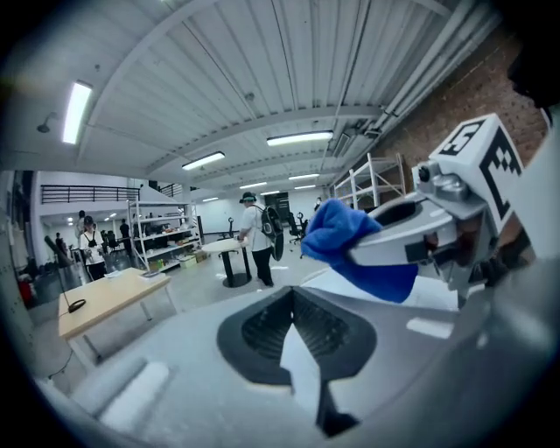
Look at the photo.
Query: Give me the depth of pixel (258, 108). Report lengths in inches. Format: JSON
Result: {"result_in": 65}
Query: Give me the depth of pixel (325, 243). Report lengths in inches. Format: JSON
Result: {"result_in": 4}
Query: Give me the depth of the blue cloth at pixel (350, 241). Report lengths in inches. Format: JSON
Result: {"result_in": 4}
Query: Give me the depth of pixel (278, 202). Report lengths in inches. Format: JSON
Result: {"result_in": 210}
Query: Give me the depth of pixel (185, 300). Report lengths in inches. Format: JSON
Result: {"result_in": 64}
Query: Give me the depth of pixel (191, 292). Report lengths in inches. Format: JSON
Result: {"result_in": 73}
